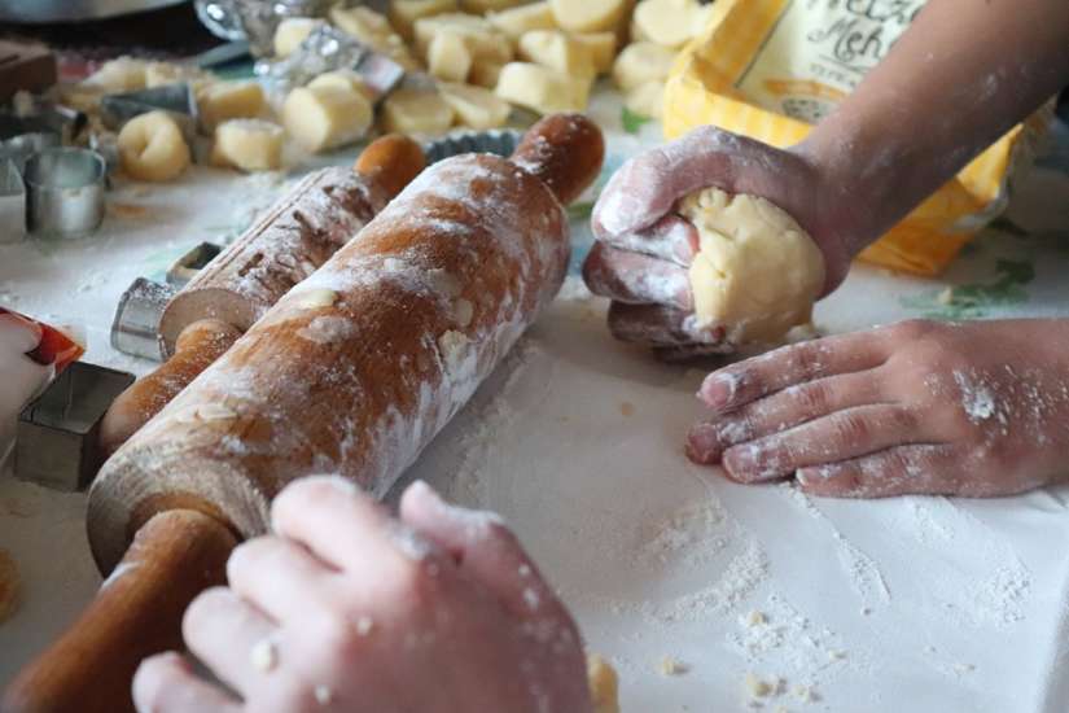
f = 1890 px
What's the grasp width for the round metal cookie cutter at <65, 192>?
Approx. 4.3 centimetres.
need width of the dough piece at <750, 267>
Approx. 6.9 centimetres.
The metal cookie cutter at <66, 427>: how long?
Approx. 5.1 centimetres.
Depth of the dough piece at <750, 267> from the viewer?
Approx. 78.1 centimetres.
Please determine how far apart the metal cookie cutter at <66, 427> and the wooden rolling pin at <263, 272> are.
Approx. 11.1 centimetres.
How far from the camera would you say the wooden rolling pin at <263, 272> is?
Approx. 78.2 centimetres.
